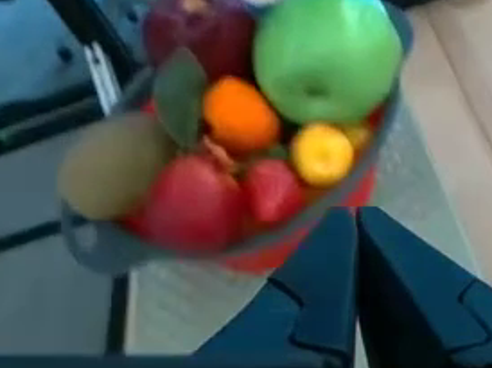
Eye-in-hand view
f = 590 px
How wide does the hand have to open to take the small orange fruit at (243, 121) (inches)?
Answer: About 1.3 in
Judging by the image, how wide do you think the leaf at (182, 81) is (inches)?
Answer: About 1.0 in
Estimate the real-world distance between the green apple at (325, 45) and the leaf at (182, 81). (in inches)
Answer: About 3.1 in
